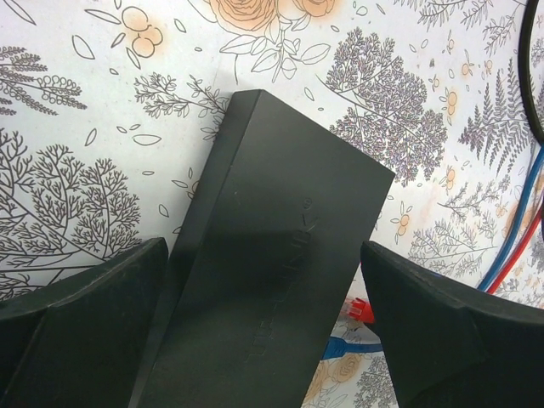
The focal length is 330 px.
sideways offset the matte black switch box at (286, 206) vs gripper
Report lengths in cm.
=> 1.1 cm right.
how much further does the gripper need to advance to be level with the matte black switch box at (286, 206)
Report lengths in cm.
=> About 1.7 cm.
